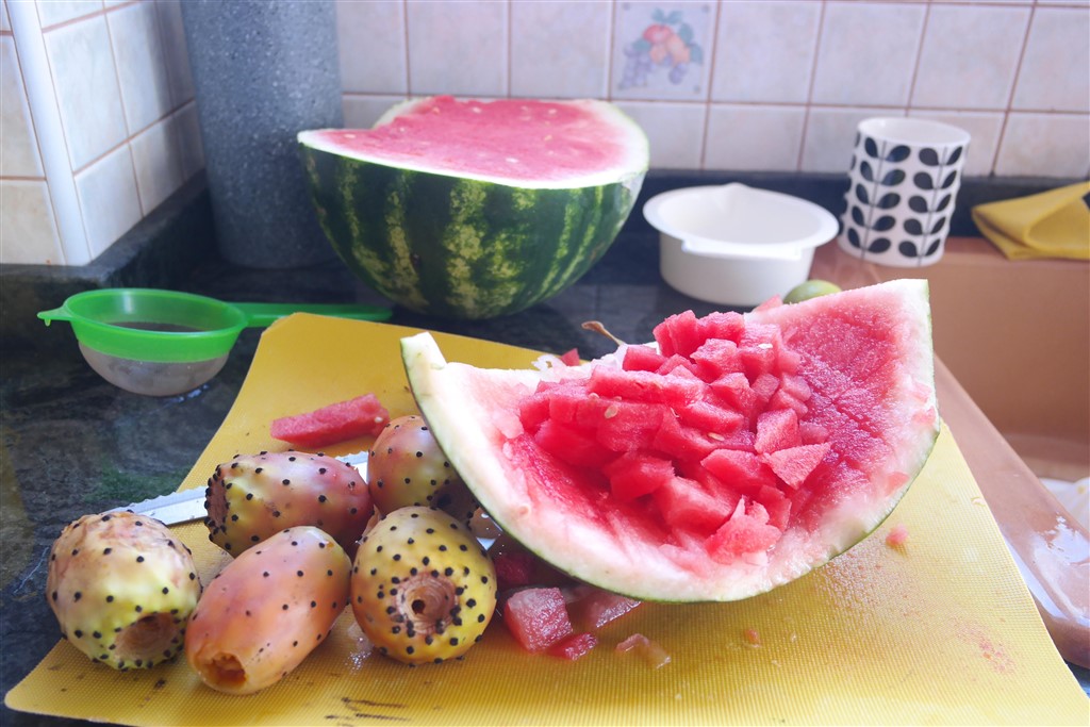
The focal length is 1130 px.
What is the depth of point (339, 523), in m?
0.542
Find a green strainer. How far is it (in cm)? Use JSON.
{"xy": [172, 333], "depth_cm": 67.1}
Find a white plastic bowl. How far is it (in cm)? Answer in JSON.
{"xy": [737, 242], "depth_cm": 89.4}
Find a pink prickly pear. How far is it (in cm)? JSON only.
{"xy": [268, 610], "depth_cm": 47.8}
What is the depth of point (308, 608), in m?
0.488
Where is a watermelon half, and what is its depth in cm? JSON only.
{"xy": [702, 442], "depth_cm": 53.9}
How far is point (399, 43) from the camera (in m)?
0.873
